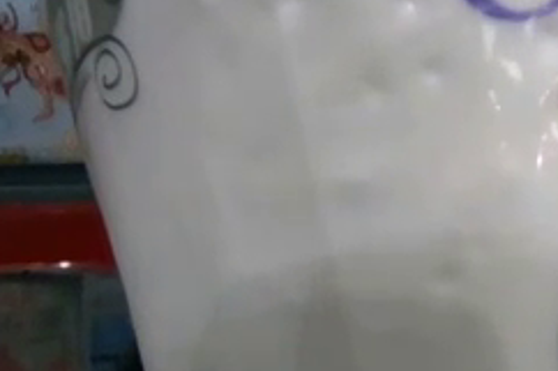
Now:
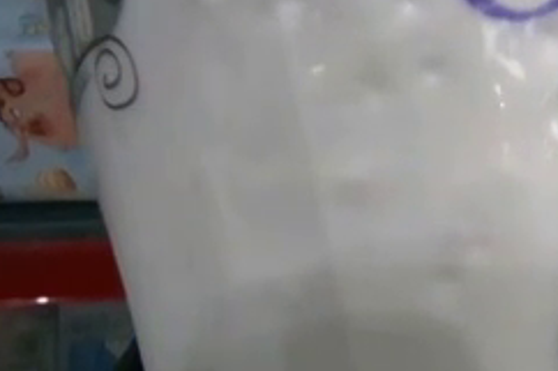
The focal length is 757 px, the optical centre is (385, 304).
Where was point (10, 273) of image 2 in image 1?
[33, 236]
